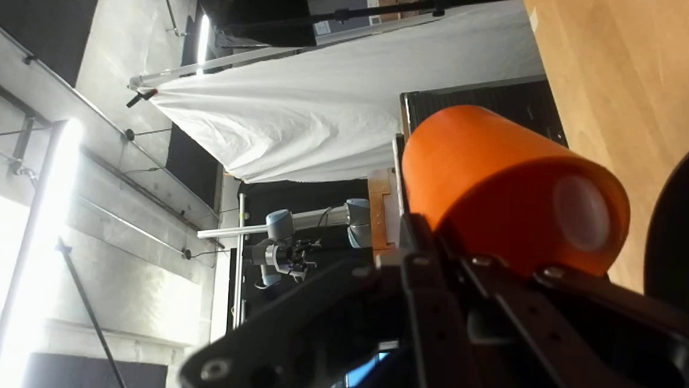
Q1. Tell me how far into the scene pixel (484, 360) sits, measured from the camera.
[A] 0.09 m
[B] 0.04 m
[C] 0.01 m
[D] 0.02 m
A1. A

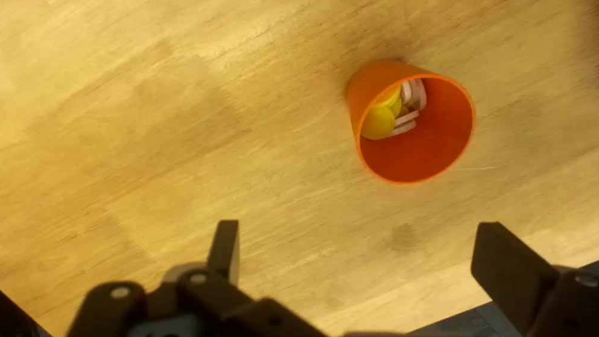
Q2. Tell me how far into the scene pixel (506, 306) sits, measured from the camera.
[A] 0.22 m
[B] 0.14 m
[C] 0.34 m
[D] 0.53 m
A2. B

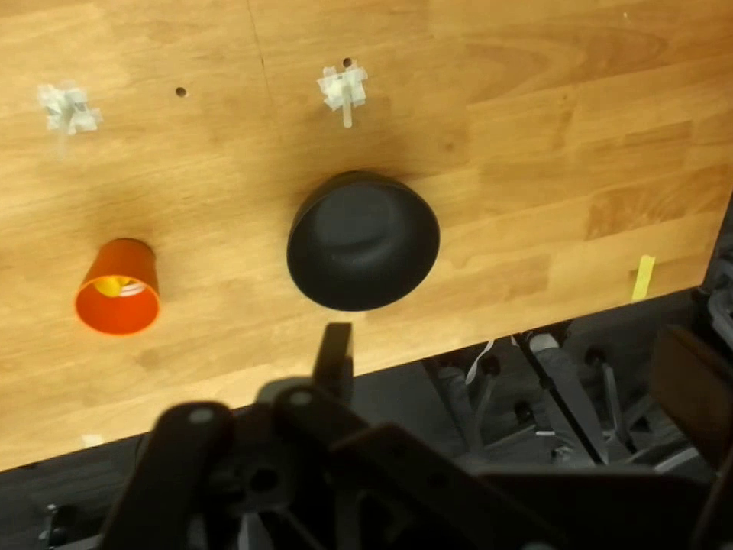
Q3. Tell me how far into the scene pixel (150, 360) sits, measured from the camera.
[A] 1.53 m
[B] 0.73 m
A3. B

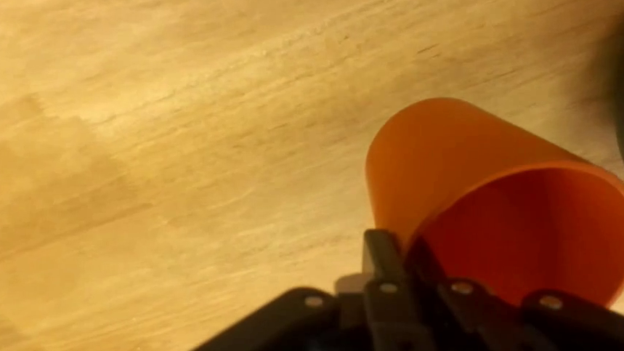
Q4. Tell me how far into the scene pixel (524, 155) sits, measured from the camera.
[A] 0.23 m
[B] 0.10 m
[C] 0.15 m
[D] 0.36 m
A4. C

